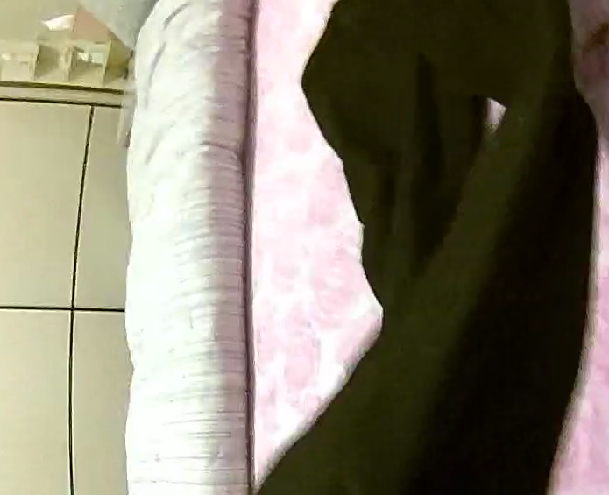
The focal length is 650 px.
If you measured straight from the white quilted blanket @ (193, 290) to the surface at (144, 84) with a ruler, what would you get?
20.4 inches
What's the distance to the white quilted blanket @ (193, 290) from the camera position?
42.6 inches
Is the surface at (91, 146) further back in the scene than the surface at (206, 111)?
yep
How far back from the lens is the surface at (350, 323)?
28.7 inches
Give the depth of the surface at (327, 276) relative to the camera.
31.4 inches
